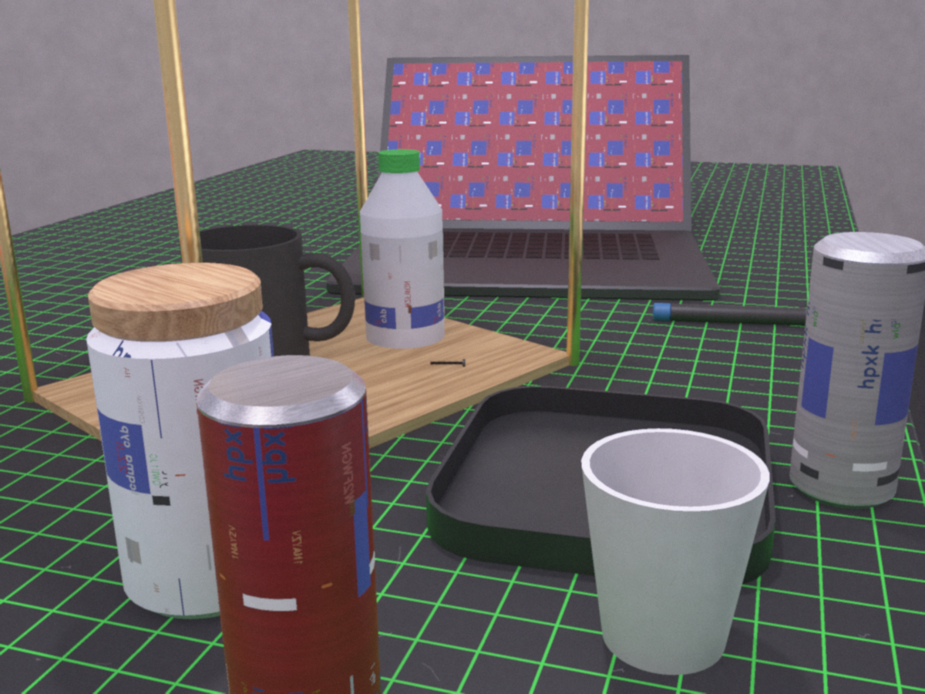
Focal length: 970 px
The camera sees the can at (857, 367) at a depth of 46.8 cm.
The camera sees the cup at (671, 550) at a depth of 34.8 cm.
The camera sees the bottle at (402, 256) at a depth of 69.6 cm.
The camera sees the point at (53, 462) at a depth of 56.1 cm.
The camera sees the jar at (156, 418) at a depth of 37.7 cm.
